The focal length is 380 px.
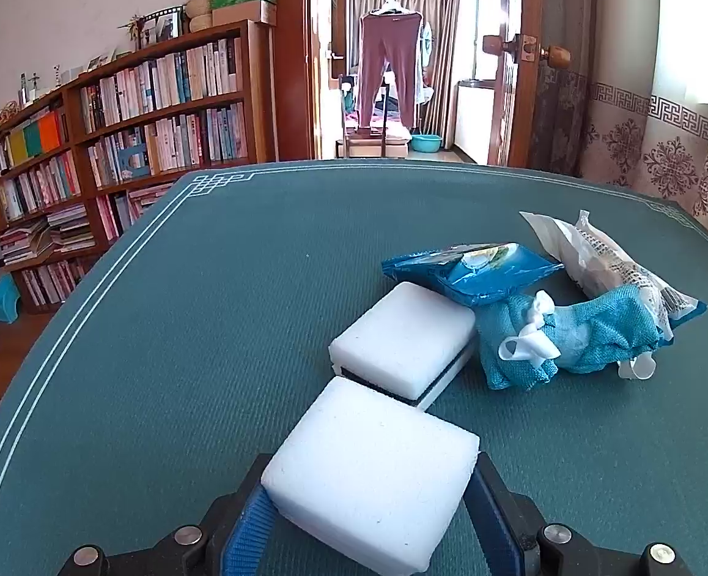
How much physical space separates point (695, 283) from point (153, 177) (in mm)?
1569

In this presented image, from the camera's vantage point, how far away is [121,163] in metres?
1.272

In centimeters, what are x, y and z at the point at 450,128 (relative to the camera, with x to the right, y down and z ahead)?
(106.3, -188.6, 401.6)

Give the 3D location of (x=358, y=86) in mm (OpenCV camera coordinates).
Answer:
(12, -1528, 2546)

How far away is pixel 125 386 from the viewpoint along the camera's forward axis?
17.6cm

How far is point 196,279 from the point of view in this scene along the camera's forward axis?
0.845 ft

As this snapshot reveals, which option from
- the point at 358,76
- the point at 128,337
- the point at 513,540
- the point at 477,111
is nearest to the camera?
the point at 513,540

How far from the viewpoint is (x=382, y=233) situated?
0.300 m

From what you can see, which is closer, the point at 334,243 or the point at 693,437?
the point at 693,437

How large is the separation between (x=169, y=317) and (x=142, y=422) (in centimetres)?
8.2

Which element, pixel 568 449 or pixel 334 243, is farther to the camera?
pixel 334 243

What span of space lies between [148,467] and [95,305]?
166mm

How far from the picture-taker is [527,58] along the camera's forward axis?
0.578m

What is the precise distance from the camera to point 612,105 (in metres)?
0.677

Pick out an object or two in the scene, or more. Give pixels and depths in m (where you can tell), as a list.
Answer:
- blue cloth (562,339)
- green table (202,324): 0.215 m
- white sponge (373,480): 0.090 m

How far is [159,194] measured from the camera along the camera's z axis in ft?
4.394

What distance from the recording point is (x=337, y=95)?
9.118 feet

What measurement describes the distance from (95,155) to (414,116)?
2054 millimetres
